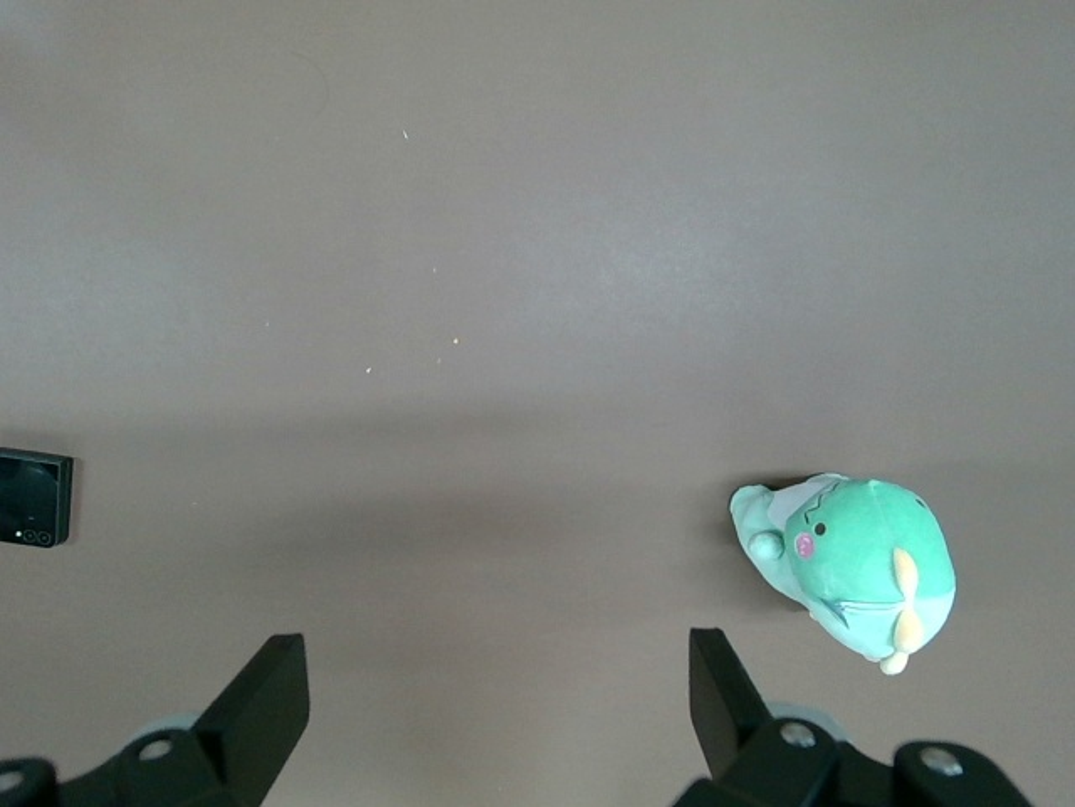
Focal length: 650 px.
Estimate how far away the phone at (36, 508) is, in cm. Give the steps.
Actual size ≈ 8.5 cm
Edges: (36, 453), (36, 545)
Size in the image = 545 - 453 = 92 px
Distance = focal length * actual size / size in the image = 650 * 8.5 / 92 = 60.1 cm
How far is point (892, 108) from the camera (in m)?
0.531
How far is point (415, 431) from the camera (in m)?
0.576
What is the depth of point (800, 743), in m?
0.101
